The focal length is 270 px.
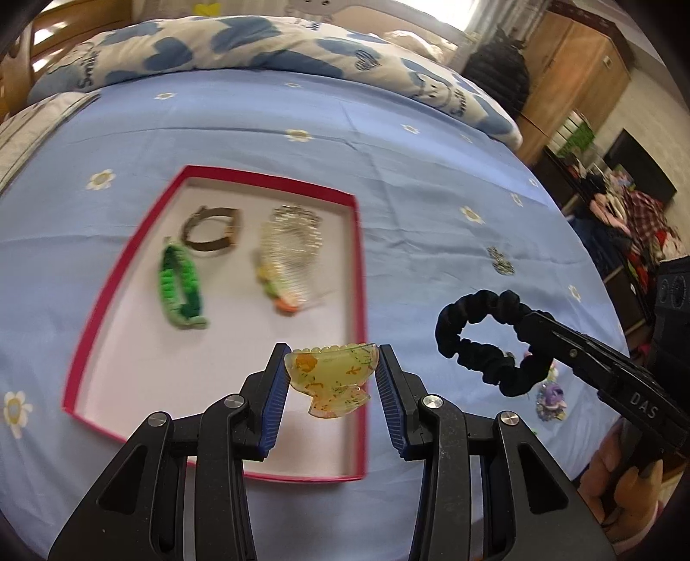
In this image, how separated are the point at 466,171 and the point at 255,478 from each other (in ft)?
2.202

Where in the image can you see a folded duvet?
[259, 43]

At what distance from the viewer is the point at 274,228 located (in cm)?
26.0

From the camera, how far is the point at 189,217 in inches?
9.79

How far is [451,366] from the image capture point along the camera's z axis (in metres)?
0.236

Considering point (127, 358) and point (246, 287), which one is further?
point (246, 287)

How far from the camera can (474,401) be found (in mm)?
217

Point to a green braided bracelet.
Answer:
(183, 287)

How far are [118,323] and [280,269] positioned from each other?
155 mm

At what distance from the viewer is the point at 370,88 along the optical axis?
0.652m

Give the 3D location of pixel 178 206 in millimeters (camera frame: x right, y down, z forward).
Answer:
(-172, -86, 252)

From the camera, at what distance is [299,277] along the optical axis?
247mm

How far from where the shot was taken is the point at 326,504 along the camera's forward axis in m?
0.139

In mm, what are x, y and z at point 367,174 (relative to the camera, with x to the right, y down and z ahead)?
(52, -166, 378)

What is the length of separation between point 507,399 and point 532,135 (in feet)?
7.584

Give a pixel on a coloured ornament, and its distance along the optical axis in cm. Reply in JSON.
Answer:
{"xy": [289, 255], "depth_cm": 24.9}

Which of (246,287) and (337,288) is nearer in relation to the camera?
(246,287)

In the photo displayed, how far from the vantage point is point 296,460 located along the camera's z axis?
155mm

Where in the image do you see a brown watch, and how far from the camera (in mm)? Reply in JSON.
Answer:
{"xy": [211, 231], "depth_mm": 248}

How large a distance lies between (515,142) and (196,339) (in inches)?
56.64

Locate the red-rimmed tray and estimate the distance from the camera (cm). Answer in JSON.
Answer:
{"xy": [358, 268], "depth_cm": 24.4}

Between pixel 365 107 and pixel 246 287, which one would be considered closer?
pixel 246 287
